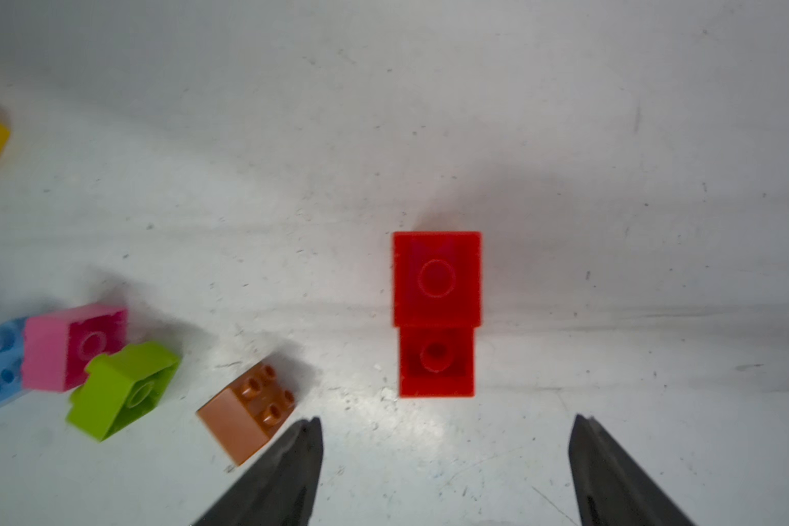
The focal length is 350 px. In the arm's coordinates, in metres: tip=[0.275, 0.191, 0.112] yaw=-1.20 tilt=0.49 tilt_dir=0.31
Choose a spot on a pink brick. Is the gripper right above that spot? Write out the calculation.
Pink brick: pixel (66, 337)
Going straight down, the gripper lands at: (444, 378)
Offset right in the picture: about -0.173 m
Offset up in the picture: about 0.010 m
Picture right, in the arm's axes = (cos(yaw), sin(yaw)) = (cos(-1.20), sin(-1.20)) = (0.362, -0.932)
Picture up, in the arm's axes = (-sin(yaw), cos(yaw)) = (0.932, 0.362)
Move = offset right * picture right + offset up * picture up = -0.173 * (0.362, -0.932) + 0.010 * (0.932, 0.362) = (-0.053, 0.165) m
Goal = tip + move = (0.275, 0.191) + (-0.053, 0.165) = (0.222, 0.356) m
Distance to move = sqrt((-0.053)^2 + 0.165^2) = 0.173 m
Lined up (within 0.02 m)? 0.173 >= 0.02, so no
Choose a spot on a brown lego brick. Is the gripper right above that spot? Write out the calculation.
Brown lego brick: pixel (244, 414)
Going straight down, the gripper lands at: (444, 378)
Offset right in the picture: about -0.092 m
Offset up in the picture: about -0.022 m
Picture right, in the arm's axes = (cos(yaw), sin(yaw)) = (cos(-1.20), sin(-1.20)) = (0.362, -0.932)
Picture up, in the arm's axes = (-sin(yaw), cos(yaw)) = (0.932, 0.362)
Move = offset right * picture right + offset up * picture up = -0.092 * (0.362, -0.932) + (-0.022) * (0.932, 0.362) = (-0.054, 0.078) m
Goal = tip + move = (0.275, 0.191) + (-0.054, 0.078) = (0.221, 0.269) m
Distance to move = sqrt((-0.054)^2 + 0.078^2) = 0.095 m
Lined up (within 0.02 m)? 0.095 >= 0.02, so no
